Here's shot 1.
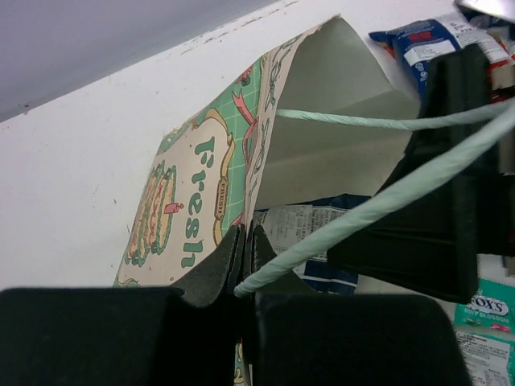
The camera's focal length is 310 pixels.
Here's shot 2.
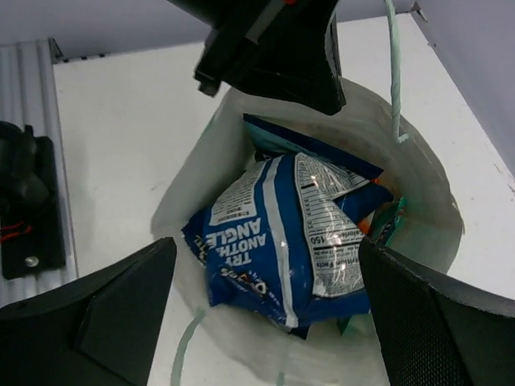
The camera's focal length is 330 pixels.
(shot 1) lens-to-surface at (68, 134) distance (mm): 492
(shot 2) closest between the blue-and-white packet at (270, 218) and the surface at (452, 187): blue-and-white packet at (270, 218)
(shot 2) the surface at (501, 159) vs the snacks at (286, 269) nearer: snacks at (286, 269)
